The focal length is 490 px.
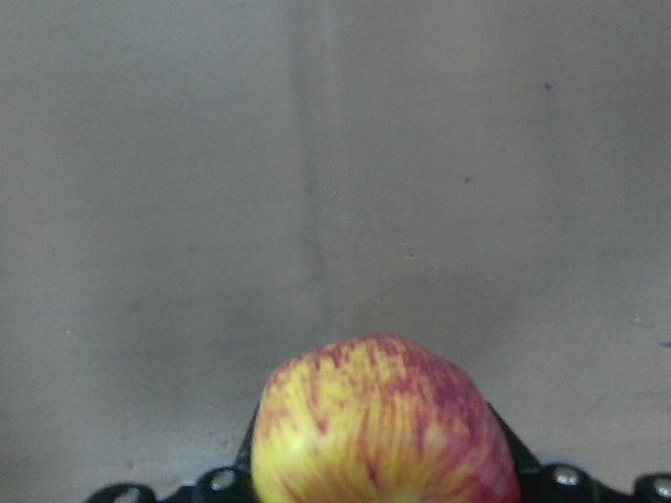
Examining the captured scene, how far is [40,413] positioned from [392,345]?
0.513ft

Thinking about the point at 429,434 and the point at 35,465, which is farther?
the point at 35,465

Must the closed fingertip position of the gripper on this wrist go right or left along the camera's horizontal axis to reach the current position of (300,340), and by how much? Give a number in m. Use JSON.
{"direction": "left", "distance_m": 0.027}

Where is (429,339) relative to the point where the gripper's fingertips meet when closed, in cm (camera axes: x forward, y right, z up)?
(3.0, 2.4, 2.4)

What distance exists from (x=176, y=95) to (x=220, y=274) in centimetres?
7.3

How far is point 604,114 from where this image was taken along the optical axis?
186mm

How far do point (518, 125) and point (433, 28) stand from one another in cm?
5.0

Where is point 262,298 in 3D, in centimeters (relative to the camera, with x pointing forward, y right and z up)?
(19.2, -2.9, -1.8)

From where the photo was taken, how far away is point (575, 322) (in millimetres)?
188

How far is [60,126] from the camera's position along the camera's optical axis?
195 mm

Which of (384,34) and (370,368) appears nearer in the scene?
(370,368)

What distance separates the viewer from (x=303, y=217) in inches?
7.52

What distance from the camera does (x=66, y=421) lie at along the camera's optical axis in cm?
19.8

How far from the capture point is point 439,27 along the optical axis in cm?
18.7

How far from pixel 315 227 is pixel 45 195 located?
0.110 metres

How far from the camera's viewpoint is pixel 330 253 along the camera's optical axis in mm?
191

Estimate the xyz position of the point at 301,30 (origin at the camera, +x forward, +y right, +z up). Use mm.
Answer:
(189, -14, 87)

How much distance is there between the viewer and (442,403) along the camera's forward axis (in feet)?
0.375

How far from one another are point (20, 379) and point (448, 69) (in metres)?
0.212

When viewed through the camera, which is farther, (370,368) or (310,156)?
(310,156)

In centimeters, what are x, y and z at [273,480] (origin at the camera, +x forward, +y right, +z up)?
(10.9, -1.4, -5.1)

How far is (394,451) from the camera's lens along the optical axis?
108 millimetres

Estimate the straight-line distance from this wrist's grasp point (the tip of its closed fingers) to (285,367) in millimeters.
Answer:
43

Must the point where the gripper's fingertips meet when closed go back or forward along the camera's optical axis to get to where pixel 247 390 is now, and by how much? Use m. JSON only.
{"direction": "forward", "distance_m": 0.033}
